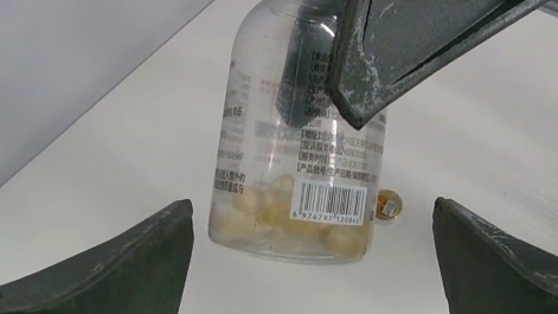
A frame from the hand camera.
The camera is separated from the bottle at (295, 191) by 13 cm.
